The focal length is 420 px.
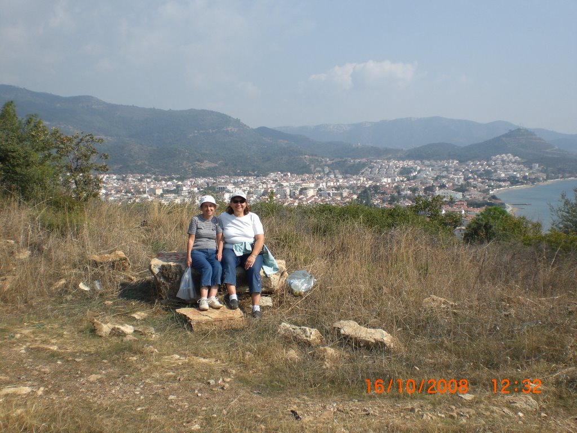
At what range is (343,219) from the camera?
8.63 meters

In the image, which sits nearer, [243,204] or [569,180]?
[243,204]

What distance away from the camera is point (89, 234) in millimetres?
6840

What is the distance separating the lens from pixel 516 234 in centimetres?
975

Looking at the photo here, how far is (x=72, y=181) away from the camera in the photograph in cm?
1055

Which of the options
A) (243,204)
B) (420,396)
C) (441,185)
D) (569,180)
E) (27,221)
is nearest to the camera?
(420,396)

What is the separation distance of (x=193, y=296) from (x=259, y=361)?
5.26 ft

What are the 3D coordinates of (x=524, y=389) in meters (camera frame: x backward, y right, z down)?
(-3.28, 1.83, 1.34)

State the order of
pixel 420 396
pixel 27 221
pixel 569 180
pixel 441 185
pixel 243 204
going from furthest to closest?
1. pixel 569 180
2. pixel 441 185
3. pixel 27 221
4. pixel 243 204
5. pixel 420 396

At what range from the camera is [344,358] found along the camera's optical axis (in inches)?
147

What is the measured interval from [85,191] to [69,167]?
0.99 meters

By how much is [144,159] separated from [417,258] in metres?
31.2

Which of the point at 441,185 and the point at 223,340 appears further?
the point at 441,185

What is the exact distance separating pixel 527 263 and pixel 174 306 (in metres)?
5.10

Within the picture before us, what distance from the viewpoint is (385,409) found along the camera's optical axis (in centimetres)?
298

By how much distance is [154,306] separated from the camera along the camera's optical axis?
16.6 feet

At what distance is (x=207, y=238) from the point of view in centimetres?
542

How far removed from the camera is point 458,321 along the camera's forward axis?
4445 mm

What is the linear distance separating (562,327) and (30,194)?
9.29 metres

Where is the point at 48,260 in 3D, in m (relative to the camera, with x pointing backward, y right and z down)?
(-5.96, -3.40, 0.63)

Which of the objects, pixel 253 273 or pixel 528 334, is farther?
pixel 253 273

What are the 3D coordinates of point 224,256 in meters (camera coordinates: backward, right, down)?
(-5.20, -0.79, 0.50)

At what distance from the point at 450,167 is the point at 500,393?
38.7 metres
